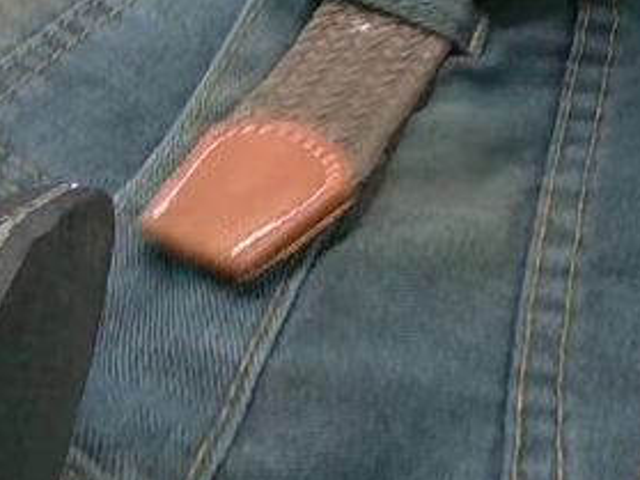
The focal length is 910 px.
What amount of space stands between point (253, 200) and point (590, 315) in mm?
69

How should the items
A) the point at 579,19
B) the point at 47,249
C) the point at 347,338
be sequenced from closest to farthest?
the point at 47,249, the point at 347,338, the point at 579,19

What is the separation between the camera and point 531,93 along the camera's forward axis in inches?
8.23

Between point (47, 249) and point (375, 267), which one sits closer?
point (47, 249)

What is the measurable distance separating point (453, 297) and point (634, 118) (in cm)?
7.0

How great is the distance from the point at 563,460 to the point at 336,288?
0.164 feet

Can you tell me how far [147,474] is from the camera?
0.136 m

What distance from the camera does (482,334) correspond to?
0.560 ft

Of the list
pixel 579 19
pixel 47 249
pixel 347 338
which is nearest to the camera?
pixel 47 249

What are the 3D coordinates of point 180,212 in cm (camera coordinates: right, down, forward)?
(-2.5, -0.5, 16.2)

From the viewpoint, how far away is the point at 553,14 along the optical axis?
8.71 inches

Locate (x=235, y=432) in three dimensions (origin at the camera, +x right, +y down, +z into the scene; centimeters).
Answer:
(-1.3, 3.0, 14.3)

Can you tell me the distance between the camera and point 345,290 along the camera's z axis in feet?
0.549

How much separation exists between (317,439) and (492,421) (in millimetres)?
34

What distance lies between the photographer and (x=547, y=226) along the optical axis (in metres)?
0.188

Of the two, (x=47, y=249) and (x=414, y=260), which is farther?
(x=414, y=260)

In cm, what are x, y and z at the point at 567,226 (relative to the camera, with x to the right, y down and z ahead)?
(5.2, -0.3, 18.8)

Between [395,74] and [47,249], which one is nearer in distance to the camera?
[47,249]

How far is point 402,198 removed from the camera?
0.185 metres

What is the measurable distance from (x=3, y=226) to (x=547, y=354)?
0.386 ft

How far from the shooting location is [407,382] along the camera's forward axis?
0.159 meters

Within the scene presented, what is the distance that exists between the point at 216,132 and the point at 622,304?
0.287 ft

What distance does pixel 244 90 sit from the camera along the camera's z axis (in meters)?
0.189
